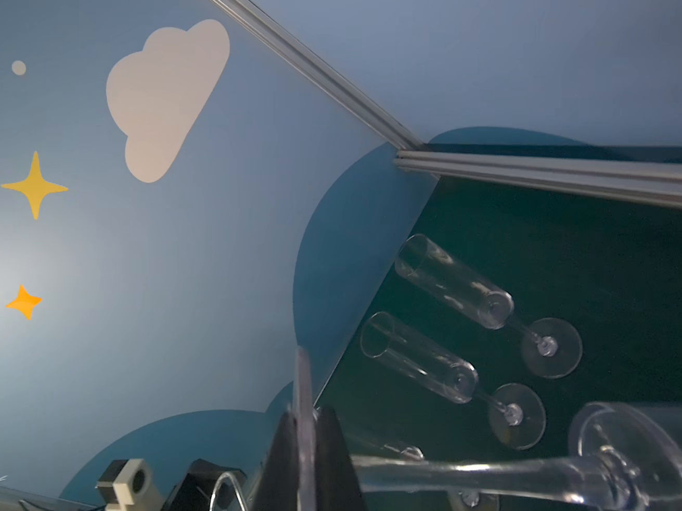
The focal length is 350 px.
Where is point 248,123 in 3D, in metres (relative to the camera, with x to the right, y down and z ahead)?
(-0.190, -0.251, 0.672)

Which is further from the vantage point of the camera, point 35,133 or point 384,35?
point 35,133

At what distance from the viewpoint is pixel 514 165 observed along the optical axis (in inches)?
20.99

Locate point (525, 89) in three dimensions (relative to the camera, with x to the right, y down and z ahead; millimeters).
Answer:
(217, -189, 437)

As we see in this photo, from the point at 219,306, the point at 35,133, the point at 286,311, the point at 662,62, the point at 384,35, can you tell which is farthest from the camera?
the point at 286,311

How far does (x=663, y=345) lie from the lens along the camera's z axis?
1.324 ft

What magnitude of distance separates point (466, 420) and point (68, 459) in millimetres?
800

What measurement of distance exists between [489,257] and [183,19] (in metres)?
0.665

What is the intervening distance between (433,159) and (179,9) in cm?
54.3

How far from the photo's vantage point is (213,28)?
0.602 metres

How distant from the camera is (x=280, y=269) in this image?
2.564 ft

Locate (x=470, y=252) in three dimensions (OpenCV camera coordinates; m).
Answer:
(0.221, -0.009, 0.648)

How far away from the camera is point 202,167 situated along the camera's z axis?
660 millimetres

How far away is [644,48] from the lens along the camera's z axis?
0.310 m

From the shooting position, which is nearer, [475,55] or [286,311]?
[475,55]

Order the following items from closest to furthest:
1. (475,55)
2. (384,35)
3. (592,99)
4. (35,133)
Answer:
(592,99)
(475,55)
(384,35)
(35,133)

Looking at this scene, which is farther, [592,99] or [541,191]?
[541,191]

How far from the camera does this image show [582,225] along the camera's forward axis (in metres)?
0.512

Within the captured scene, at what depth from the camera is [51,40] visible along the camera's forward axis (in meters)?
0.512

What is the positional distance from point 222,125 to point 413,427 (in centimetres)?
60.7

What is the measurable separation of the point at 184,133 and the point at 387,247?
517mm

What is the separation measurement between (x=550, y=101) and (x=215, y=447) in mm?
908

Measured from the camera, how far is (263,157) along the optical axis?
27.62 inches
